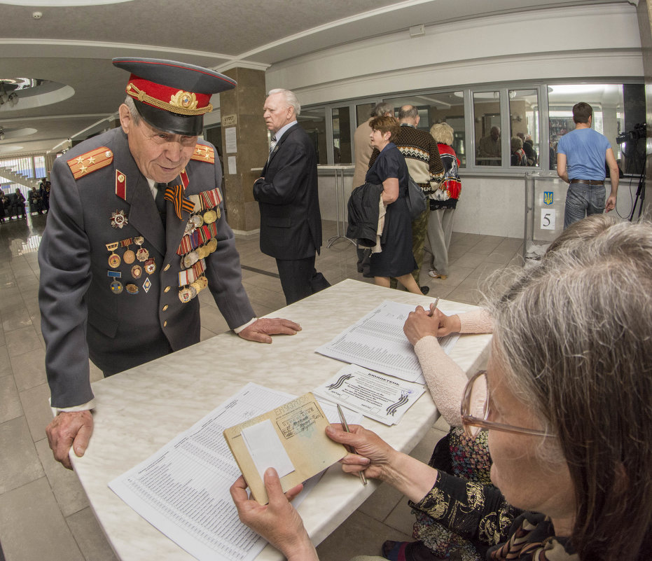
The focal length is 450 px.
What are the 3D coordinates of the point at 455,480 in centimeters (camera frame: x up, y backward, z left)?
(-49, -111, -32)

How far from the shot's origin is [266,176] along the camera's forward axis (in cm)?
333

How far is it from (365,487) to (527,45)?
637cm

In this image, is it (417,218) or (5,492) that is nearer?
(5,492)

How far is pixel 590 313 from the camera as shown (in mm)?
516

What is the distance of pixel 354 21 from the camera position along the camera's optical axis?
5.89m

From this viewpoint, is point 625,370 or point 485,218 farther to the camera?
point 485,218

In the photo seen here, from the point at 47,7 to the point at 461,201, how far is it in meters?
5.87

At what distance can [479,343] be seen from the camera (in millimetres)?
1473

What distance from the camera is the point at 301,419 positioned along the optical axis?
3.08 ft

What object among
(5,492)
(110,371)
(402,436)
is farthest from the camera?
(5,492)

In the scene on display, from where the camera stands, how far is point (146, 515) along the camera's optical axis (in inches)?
33.4

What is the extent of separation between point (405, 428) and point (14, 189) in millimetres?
41736

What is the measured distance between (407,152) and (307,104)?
4.97 meters

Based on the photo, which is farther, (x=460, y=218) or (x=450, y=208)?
(x=460, y=218)

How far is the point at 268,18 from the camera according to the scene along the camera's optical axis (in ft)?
18.9

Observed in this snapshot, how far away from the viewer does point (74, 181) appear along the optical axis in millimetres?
1268

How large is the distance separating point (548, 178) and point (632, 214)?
1182 mm

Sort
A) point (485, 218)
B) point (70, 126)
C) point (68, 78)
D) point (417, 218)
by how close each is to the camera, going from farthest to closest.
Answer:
point (70, 126), point (68, 78), point (485, 218), point (417, 218)

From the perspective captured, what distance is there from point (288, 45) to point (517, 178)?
155 inches

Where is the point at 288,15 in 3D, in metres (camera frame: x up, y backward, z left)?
(3.32, -5.69, 0.47)

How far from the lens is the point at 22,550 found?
1810 mm

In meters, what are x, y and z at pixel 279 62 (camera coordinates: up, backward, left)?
(3.88, -8.09, 0.82)
